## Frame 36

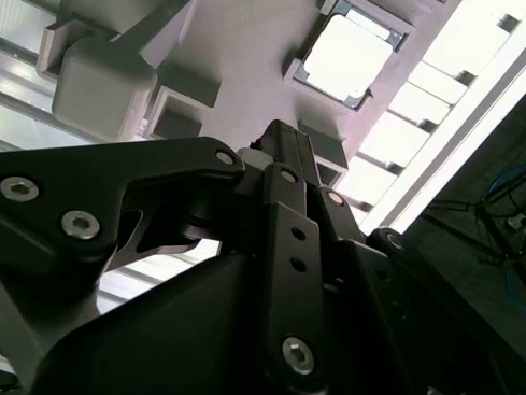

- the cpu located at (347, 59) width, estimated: 4.3 cm
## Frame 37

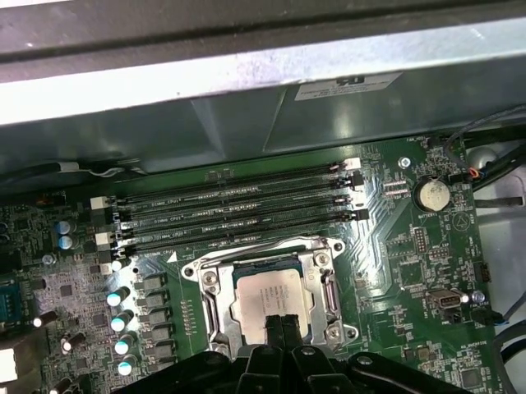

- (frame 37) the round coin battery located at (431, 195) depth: 20.7 cm
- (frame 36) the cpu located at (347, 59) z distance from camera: 25.7 cm
